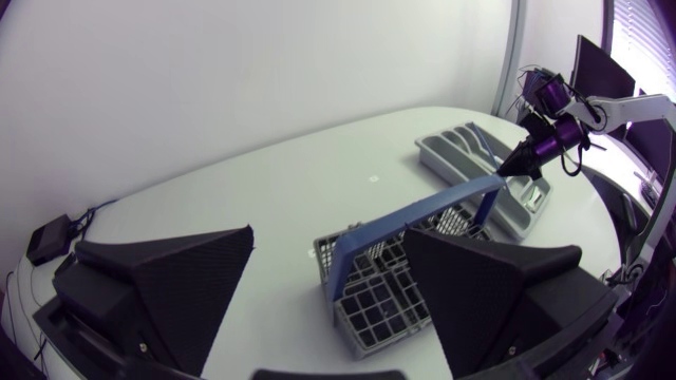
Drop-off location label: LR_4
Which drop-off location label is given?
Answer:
LR_4
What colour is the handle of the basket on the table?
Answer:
The basket's handle is blue.
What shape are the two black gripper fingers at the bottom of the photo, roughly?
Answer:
Triangular
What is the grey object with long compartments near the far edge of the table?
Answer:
It is a cutlery tray.
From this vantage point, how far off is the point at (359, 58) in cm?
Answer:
67
